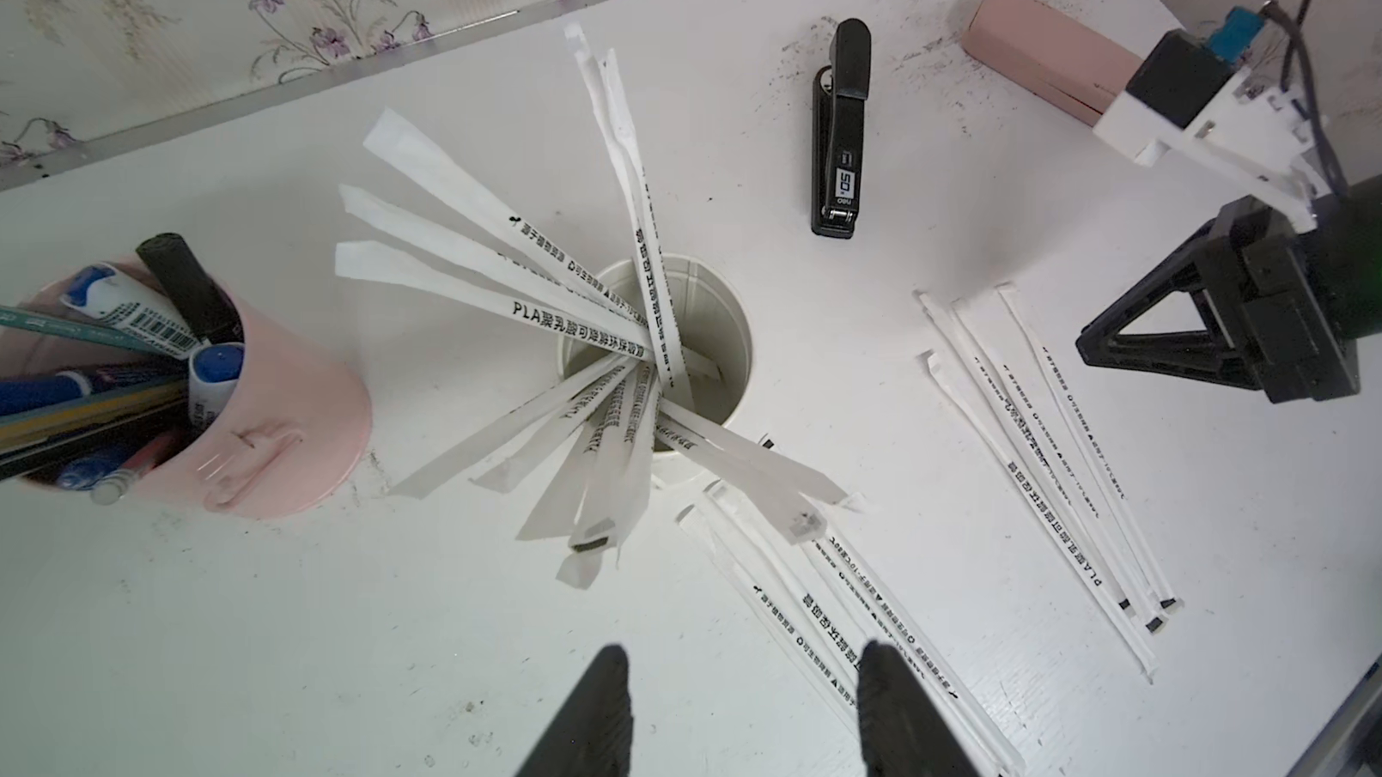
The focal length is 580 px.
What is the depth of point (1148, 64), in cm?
24.8
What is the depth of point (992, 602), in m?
0.372
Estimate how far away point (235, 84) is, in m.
0.416
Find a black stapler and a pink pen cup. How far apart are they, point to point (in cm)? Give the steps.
Black stapler: at (841, 81), depth ≈ 42.6 cm
Pink pen cup: at (280, 449), depth ≈ 26.8 cm
Gap across the image ≈ 36.3 cm
Depth gap = 42.6 − 26.8 = 15.8 cm
Straight-line distance = √(gap across the image² + depth gap²) = √(36.3² + 15.8²) = 39.6 cm
